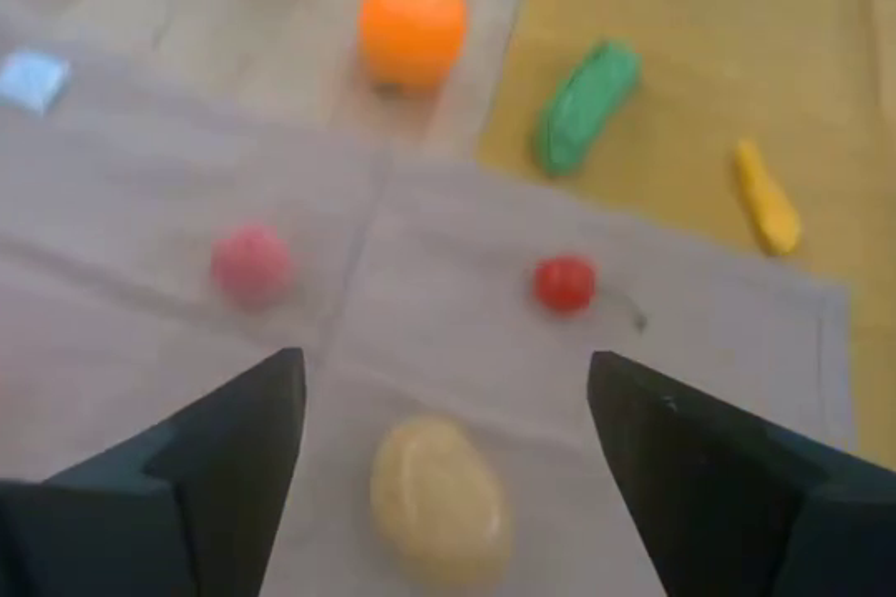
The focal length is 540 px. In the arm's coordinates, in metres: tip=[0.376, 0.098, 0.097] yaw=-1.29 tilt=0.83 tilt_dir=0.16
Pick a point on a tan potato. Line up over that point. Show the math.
Tan potato: at (437, 496)
Where the gripper would land: (393, 456)
Offset right in the image ≈ 0.013 m
Offset up in the image ≈ -0.014 m
Image right, in the arm's axes = (cos(yaw), sin(yaw)) = (cos(-1.29), sin(-1.29)) = (0.277, -0.961)
Image up, in the arm's axes = (-sin(yaw), cos(yaw)) = (0.961, 0.277)
Move = offset right * image right + offset up * image up = 0.013 * (0.277, -0.961) + (-0.014) * (0.961, 0.277) = (-0.010, -0.016) m
Goal = tip + move = (0.376, 0.098) + (-0.010, -0.016) = (0.366, 0.082) m
Length of the move = sqrt((-0.010)^2 + (-0.016)^2) = 0.019 m
Lined up already (within 0.02 m)? 0.019 < 0.02, so yes
